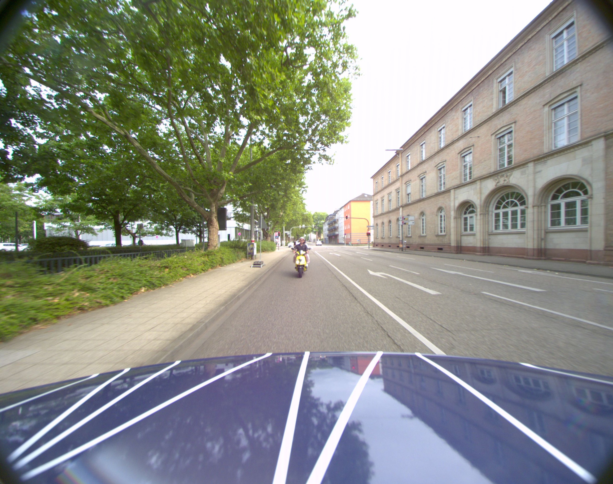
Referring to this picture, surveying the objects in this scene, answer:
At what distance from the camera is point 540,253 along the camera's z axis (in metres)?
12.4

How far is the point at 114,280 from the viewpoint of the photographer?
17.2 ft

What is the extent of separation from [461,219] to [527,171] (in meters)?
6.23

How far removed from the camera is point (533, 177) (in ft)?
41.0

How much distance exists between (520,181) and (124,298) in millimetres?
20096

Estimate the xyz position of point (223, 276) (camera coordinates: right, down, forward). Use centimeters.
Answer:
(-368, 141, 943)

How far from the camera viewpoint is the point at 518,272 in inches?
392

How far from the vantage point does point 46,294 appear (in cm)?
416

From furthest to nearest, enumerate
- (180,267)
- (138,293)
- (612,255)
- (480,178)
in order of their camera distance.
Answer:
(480,178), (612,255), (180,267), (138,293)

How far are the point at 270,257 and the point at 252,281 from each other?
11.9m

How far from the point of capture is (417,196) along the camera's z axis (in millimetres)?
25350

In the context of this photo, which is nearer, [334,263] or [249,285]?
[249,285]

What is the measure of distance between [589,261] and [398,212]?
21.7 m

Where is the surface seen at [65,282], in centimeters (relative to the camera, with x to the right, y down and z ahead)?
(-566, 90, 503)

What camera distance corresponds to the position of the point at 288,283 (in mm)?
8541

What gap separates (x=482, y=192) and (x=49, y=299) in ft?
72.7

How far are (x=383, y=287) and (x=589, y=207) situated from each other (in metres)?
11.5

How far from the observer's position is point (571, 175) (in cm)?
1077

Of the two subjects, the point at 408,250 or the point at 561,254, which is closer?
the point at 561,254

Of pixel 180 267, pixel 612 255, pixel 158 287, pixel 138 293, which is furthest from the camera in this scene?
pixel 612 255

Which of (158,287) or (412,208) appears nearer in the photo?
(158,287)

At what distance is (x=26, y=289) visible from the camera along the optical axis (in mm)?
3818

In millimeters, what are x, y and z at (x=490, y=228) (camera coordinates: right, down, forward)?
(13493, -1175, 15907)
